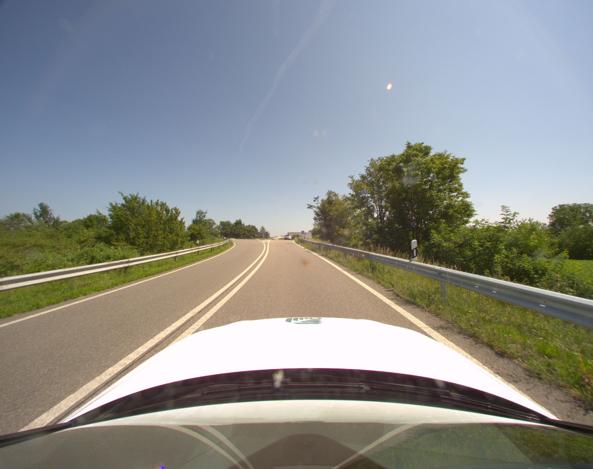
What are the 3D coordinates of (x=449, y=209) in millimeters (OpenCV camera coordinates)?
(8491, -1344, 12659)

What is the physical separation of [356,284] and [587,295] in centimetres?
547

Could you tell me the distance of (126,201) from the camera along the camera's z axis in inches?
738

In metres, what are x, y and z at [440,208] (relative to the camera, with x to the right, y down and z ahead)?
(8.26, -1.45, 13.09)

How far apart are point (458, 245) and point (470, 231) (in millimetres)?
833

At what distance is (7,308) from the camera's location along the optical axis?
5.06m

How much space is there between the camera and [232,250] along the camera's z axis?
2345 cm

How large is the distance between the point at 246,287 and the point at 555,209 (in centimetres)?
9063

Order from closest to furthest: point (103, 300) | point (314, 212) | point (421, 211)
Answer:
point (103, 300), point (421, 211), point (314, 212)

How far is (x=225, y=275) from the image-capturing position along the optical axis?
28.9 ft

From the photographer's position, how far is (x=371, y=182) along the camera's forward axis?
20.9m

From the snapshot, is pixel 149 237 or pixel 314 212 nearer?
pixel 149 237

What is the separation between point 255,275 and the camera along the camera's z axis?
8.62 meters

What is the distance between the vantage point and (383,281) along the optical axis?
259 inches

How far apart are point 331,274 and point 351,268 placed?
1.18 meters

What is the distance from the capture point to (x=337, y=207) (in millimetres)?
32453

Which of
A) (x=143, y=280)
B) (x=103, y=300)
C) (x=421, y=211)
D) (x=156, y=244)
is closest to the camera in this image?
(x=103, y=300)

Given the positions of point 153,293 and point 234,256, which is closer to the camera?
point 153,293

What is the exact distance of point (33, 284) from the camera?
5752mm

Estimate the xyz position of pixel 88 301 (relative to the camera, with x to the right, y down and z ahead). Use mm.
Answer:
(-5523, 1749, 5773)

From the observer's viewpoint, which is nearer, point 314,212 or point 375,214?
point 375,214

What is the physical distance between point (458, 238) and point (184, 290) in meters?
10.9

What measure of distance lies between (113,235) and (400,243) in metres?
21.7
